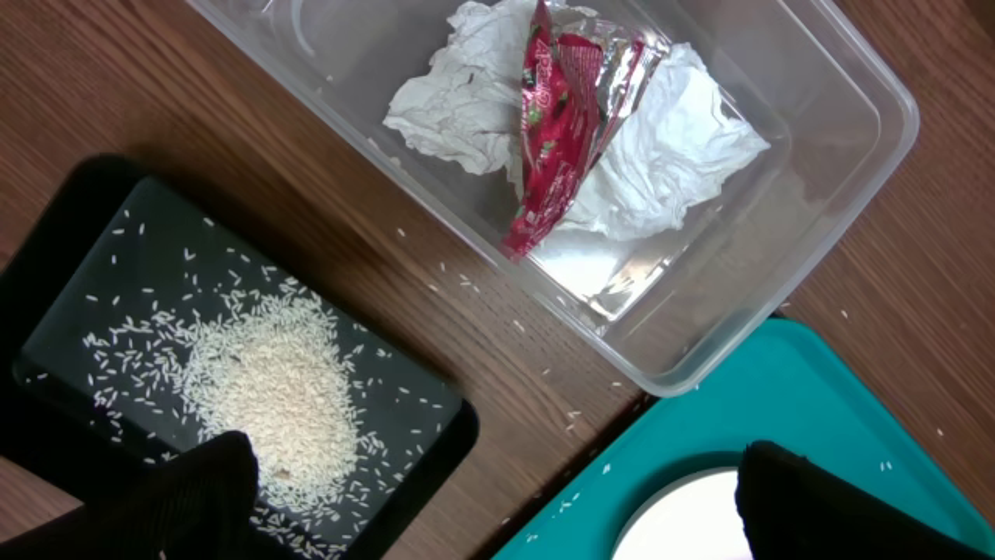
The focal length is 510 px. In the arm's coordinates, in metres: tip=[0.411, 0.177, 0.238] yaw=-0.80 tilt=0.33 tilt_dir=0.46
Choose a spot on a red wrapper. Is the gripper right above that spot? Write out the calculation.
Red wrapper: pixel (562, 108)
Going straight down, the gripper lands at: (460, 279)
Gap right in the image ≈ 0.052 m
Gap up in the image ≈ 0.100 m
Image right, in the arm's axes = (cos(yaw), sin(yaw)) = (cos(-0.80), sin(-0.80)) = (0.697, -0.717)
Image up, in the arm's axes = (-sin(yaw), cos(yaw)) = (0.717, 0.697)
Move = gap right · image right + gap up · image up = 0.052 · (0.697, -0.717) + 0.100 · (0.717, 0.697) = (0.108, 0.032) m
Target = tip + move = (0.411, 0.177) + (0.108, 0.032) = (0.519, 0.209) m
Distance to move = √(0.108² + 0.032²) = 0.113 m
Lined up (within 0.02 m)? 0.113 ≥ 0.02, so no
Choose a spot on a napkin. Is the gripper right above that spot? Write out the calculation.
Napkin: pixel (653, 140)
Going straight down, the gripper lands at: (460, 279)
Gap right in the image ≈ 0.114 m
Gap up in the image ≈ 0.087 m
Image right, in the arm's axes = (cos(yaw), sin(yaw)) = (cos(-0.80), sin(-0.80)) = (0.697, -0.717)
Image up, in the arm's axes = (-sin(yaw), cos(yaw)) = (0.717, 0.697)
Move = gap right · image right + gap up · image up = 0.114 · (0.697, -0.717) + 0.087 · (0.717, 0.697) = (0.142, -0.021) m
Target = tip + move = (0.411, 0.177) + (0.142, -0.021) = (0.553, 0.156) m
Distance to move = √(0.142² + (-0.021)²) = 0.144 m
Lined up (within 0.02 m)? 0.144 ≥ 0.02, so no
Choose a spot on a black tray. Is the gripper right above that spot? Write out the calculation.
Black tray: pixel (94, 234)
Going straight down, the gripper lands at: (460, 279)
Gap right in the image ≈ -0.225 m
Gap up in the image ≈ 0.029 m
Image right, in the arm's axes = (cos(yaw), sin(yaw)) = (cos(-0.80), sin(-0.80)) = (0.697, -0.717)
Image up, in the arm's axes = (-sin(yaw), cos(yaw)) = (0.717, 0.697)
Move = gap right · image right + gap up · image up = -0.225 · (0.697, -0.717) + 0.029 · (0.717, 0.697) = (-0.136, 0.182) m
Target = tip + move = (0.411, 0.177) + (-0.136, 0.182) = (0.275, 0.359) m
Distance to move = √((-0.136)² + 0.182²) = 0.227 m
Lined up (within 0.02 m)? 0.227 ≥ 0.02, so no
